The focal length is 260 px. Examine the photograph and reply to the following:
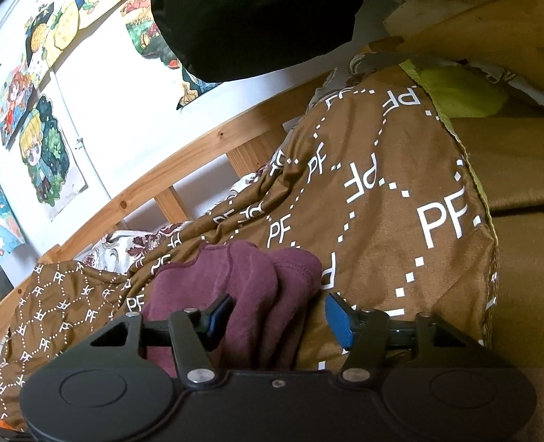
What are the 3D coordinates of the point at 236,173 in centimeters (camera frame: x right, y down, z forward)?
(-6.8, -9.1, 50.0)

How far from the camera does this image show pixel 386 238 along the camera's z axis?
0.432 feet

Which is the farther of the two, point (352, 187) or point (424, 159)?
point (352, 187)

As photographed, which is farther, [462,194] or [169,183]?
[169,183]

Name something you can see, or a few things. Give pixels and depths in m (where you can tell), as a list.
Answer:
- maroon garment (261, 281)
- wooden bed rail (152, 182): 0.518 m
- yellow-green cloth (460, 90): 0.159 m

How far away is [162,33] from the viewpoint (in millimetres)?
244

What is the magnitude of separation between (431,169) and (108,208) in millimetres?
642

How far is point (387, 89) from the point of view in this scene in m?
0.184

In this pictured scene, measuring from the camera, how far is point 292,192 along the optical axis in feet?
0.858

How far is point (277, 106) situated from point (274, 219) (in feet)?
0.904

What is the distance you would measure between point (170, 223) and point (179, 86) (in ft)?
0.999

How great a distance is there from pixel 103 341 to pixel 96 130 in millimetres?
684

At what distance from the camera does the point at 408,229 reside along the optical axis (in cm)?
12.3

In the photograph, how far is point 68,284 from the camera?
0.454 meters

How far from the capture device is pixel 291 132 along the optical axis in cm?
26.7

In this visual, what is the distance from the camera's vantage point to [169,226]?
0.526 metres

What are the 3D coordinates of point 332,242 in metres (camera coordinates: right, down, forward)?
(0.043, 0.015, 0.184)

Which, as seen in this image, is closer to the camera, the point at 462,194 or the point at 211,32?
the point at 462,194
